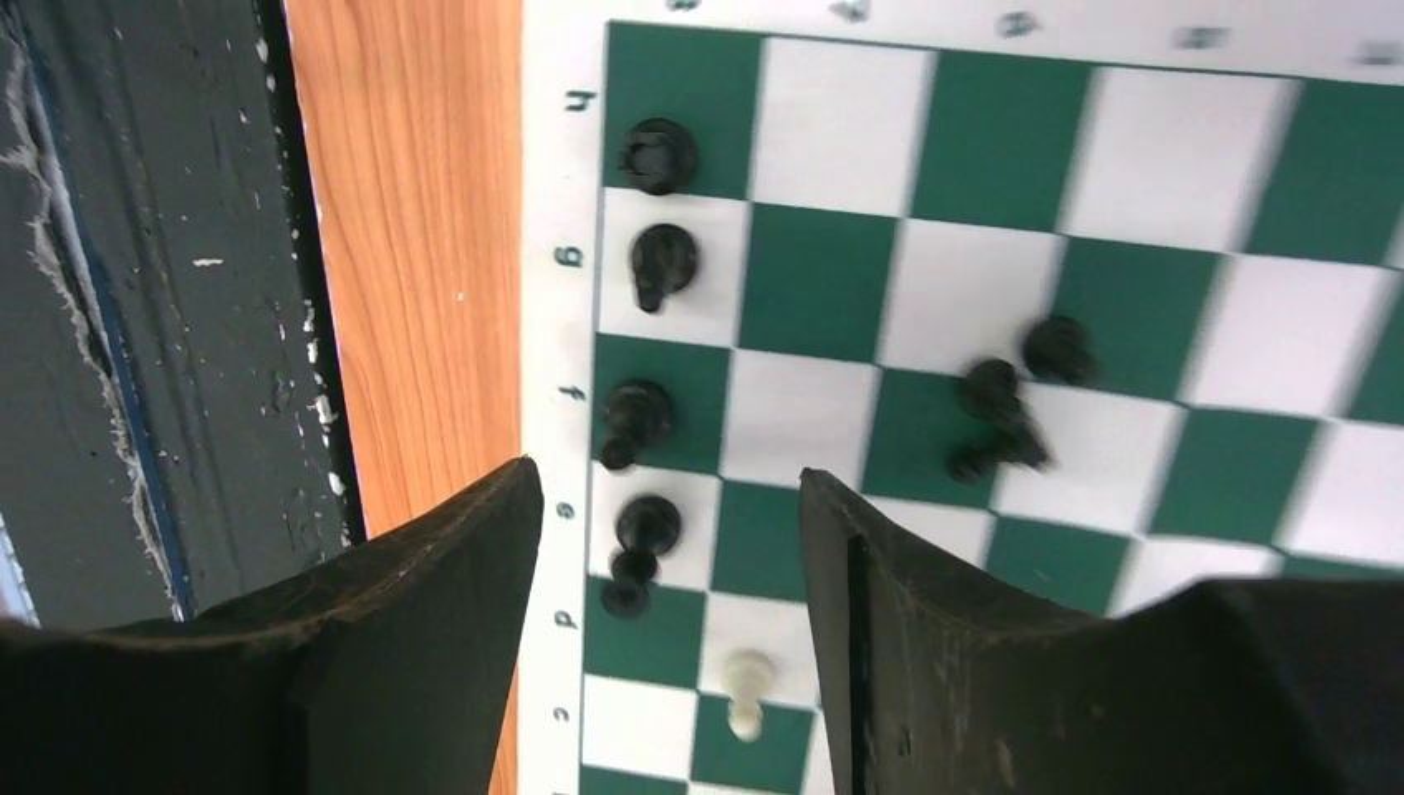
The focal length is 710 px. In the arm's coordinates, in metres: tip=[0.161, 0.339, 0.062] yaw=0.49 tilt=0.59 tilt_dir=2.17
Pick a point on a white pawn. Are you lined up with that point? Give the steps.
White pawn: pixel (747, 669)
Spot straight below the gripper: (686, 412)
Offset right in the image ≈ 0.017 m
Offset up in the image ≈ -0.079 m
Image right, in the arm's axes = (cos(yaw), sin(yaw)) = (cos(0.49), sin(0.49)) = (0.882, 0.471)
Image up, in the arm's axes = (-sin(yaw), cos(yaw)) = (-0.471, 0.882)
Move = offset right × image right + offset up × image up = 0.017 × (0.882, 0.471) + (-0.079) × (-0.471, 0.882) = (0.052, -0.062) m
Goal = tip + move = (0.161, 0.339) + (0.052, -0.062) = (0.213, 0.277) m
Distance to move = √(0.052² + (-0.062)²) = 0.081 m
Lined up (within 0.02 m)? 0.081 ≥ 0.02, so no
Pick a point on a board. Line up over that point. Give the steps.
Board: pixel (987, 166)
Spot straight below the gripper: (686, 412)
Offset right in the image ≈ 0.071 m
Offset up in the image ≈ 0.062 m
Image right, in the arm's axes = (cos(yaw), sin(yaw)) = (cos(0.49), sin(0.49)) = (0.882, 0.471)
Image up, in the arm's axes = (-sin(yaw), cos(yaw)) = (-0.471, 0.882)
Move = offset right × image right + offset up × image up = 0.071 × (0.882, 0.471) + 0.062 × (-0.471, 0.882) = (0.033, 0.088) m
Goal = tip + move = (0.161, 0.339) + (0.033, 0.088) = (0.194, 0.427) m
Distance to move = √(0.033² + 0.088²) = 0.094 m
Lined up already (within 0.02 m)? 0.094 ≥ 0.02, so no
